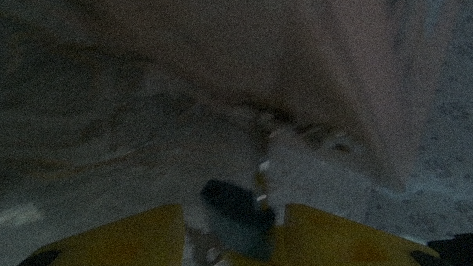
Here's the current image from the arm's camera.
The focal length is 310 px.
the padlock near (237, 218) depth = 9.1cm
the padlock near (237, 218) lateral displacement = right: 0.1cm
